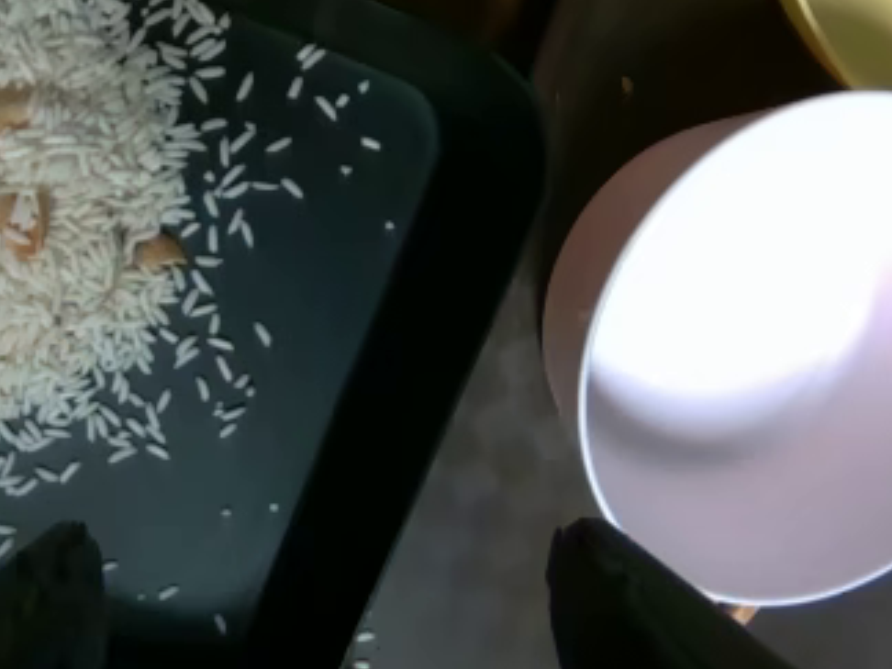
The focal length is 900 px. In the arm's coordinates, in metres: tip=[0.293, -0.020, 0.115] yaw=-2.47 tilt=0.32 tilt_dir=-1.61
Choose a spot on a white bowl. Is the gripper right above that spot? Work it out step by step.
White bowl: at (819, 342)
Going straight down, the gripper lands at: (209, 285)
Offset right in the image ≈ 0.163 m
Offset up in the image ≈ -0.022 m
Image right, in the arm's axes = (cos(yaw), sin(yaw)) = (cos(-2.47), sin(-2.47)) = (-0.783, -0.622)
Image up, in the arm's axes = (-sin(yaw), cos(yaw)) = (0.622, -0.783)
Move = offset right * image right + offset up * image up = 0.163 * (-0.783, -0.622) + (-0.022) * (0.622, -0.783) = (-0.141, -0.084) m
Goal = tip + move = (0.293, -0.020) + (-0.141, -0.084) = (0.152, -0.104) m
Length of the move = sqrt((-0.141)^2 + (-0.084)^2) = 0.164 m
Lined up (within 0.02 m)? 0.164 >= 0.02, so no
